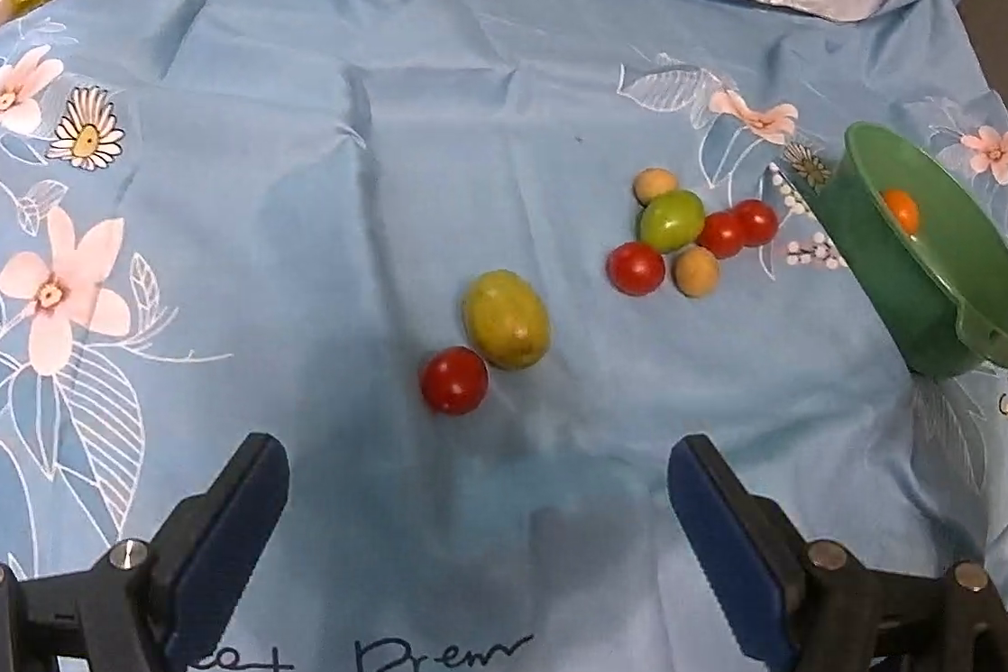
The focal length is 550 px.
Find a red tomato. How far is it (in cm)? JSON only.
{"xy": [455, 378], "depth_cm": 21.4}
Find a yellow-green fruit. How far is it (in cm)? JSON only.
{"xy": [506, 320], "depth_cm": 22.8}
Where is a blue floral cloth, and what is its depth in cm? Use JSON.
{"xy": [205, 202], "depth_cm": 25.5}
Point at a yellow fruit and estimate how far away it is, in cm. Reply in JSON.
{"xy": [651, 182], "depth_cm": 31.8}
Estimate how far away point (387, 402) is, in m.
0.216
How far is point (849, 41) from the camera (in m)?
0.600
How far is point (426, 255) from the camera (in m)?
0.272
